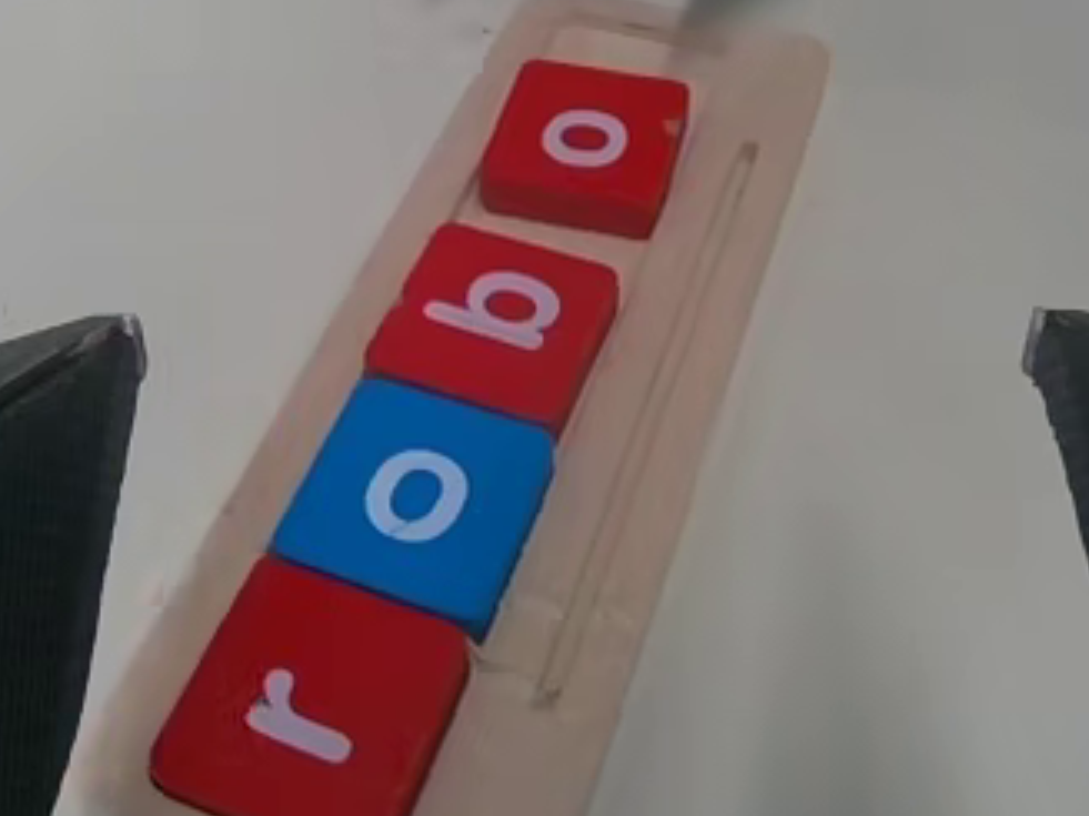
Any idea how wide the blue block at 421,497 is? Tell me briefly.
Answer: Something like 31 mm.
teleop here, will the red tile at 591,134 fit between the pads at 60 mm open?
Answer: Yes.
